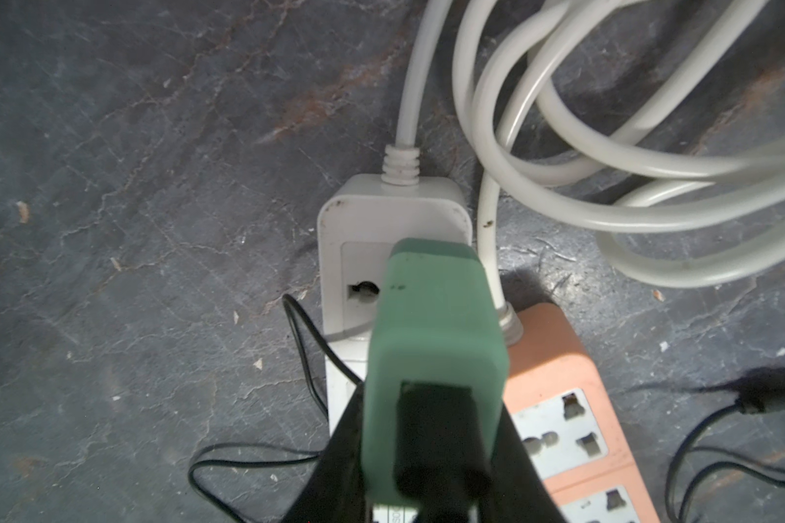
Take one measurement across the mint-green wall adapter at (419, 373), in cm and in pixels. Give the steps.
True size ≈ 2.7 cm
Edge pixels: (368, 368), (504, 382)
Size in the image = √((504 − 368)² + (382 − 368)²) = 137 px
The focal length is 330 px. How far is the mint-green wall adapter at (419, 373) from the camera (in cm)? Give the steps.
Distance = focal length × true size ÷ size in the image = 330 × 2.7 ÷ 137 = 6.5 cm
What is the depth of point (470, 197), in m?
0.130
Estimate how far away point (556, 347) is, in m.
0.118
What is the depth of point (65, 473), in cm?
17.6
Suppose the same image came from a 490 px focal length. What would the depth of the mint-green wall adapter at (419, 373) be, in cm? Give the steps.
Distance = focal length × true size ÷ size in the image = 490 × 2.7 ÷ 137 = 9.7 cm
